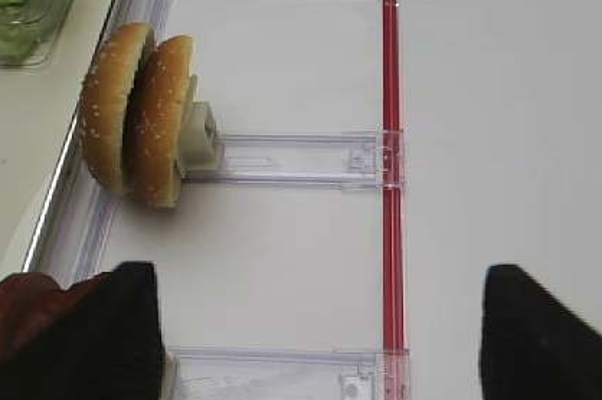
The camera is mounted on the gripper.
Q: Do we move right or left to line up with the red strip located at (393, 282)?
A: Compared with the jaws, the red strip located at (393, 282) is off to the right.
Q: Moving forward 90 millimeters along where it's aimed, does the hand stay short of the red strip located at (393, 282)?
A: yes
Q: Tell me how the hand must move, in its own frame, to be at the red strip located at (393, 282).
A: Measured from the fingertips in the gripper frame, the red strip located at (393, 282) lies 39 millimeters right, 137 millimeters down and 209 millimeters forward.
